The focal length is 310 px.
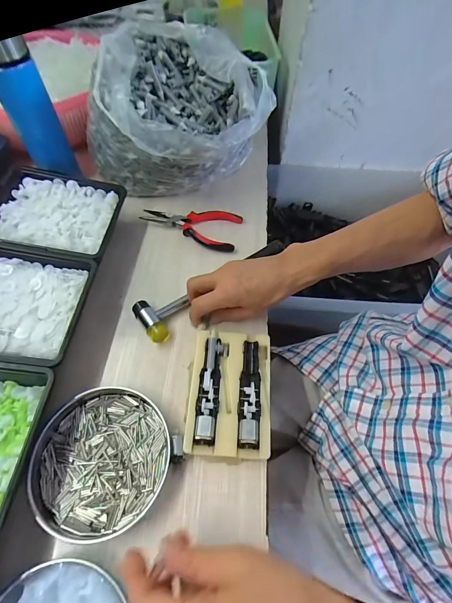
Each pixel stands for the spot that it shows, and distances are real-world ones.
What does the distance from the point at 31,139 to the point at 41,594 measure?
1.823 ft

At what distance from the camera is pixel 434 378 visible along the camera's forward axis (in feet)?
1.092

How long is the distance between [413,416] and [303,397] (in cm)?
14.8

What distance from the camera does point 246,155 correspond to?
574 mm

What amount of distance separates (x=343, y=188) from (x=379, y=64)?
0.243 meters

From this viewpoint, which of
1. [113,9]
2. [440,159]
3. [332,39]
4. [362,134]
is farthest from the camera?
[113,9]

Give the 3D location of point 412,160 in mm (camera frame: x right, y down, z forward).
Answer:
(400, -303, 669)

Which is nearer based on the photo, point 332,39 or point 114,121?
point 114,121

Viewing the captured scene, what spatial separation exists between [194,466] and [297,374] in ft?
0.641

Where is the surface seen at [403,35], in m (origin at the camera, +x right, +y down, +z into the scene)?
(0.288, -0.433, 0.505)

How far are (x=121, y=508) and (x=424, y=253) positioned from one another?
0.438 meters

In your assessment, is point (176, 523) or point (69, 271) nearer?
point (176, 523)

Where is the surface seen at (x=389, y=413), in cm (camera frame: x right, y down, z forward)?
(18.6, 12.7, 35.4)

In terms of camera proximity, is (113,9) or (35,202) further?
(113,9)

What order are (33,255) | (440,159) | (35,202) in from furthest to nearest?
(35,202) → (33,255) → (440,159)

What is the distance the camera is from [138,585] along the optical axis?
0.211 meters

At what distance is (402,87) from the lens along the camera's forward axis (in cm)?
56.4

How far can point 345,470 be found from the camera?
1.241 feet

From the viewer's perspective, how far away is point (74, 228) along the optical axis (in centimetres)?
44.3

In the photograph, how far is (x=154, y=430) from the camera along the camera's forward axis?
33.8cm

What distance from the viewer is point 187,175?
0.472m

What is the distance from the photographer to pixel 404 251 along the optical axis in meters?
0.371

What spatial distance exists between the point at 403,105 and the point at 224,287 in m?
0.535
